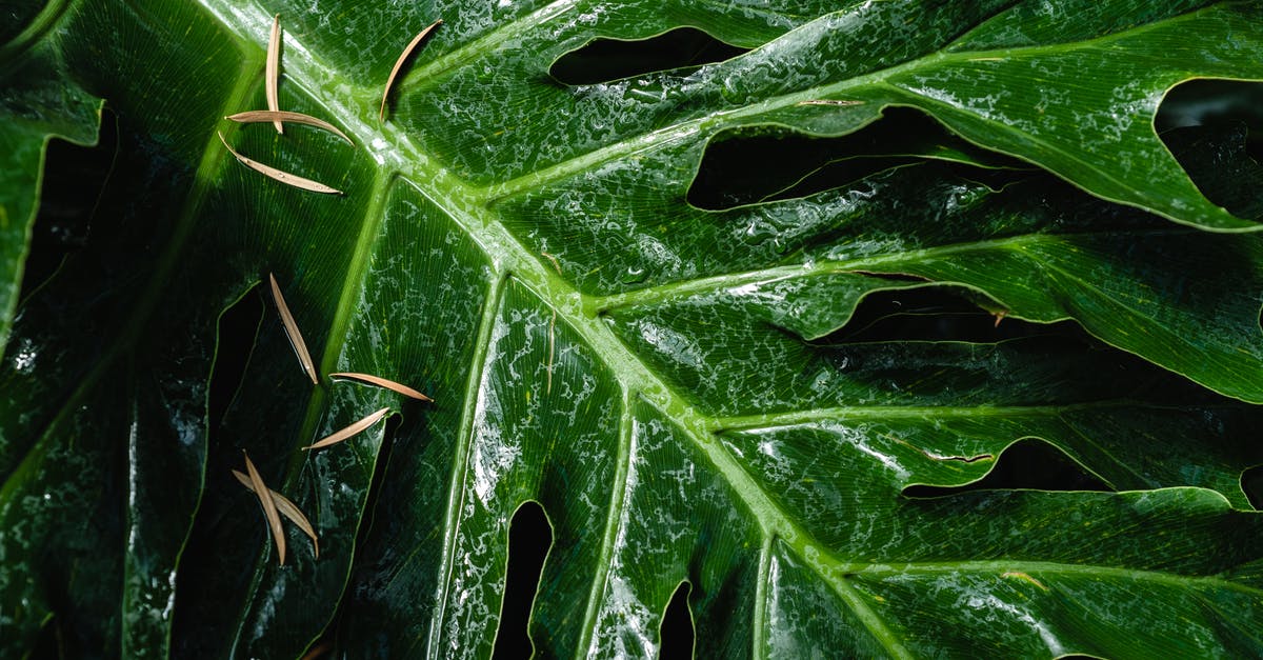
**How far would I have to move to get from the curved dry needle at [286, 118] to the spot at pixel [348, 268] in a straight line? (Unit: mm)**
61 mm.

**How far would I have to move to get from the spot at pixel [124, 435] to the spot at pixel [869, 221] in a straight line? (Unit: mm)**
283 mm.

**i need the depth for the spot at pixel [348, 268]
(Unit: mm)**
435 mm.

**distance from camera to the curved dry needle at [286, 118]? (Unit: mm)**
427 mm.

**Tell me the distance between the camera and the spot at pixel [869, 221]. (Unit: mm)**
420 mm.

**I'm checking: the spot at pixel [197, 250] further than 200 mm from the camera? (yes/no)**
Yes.

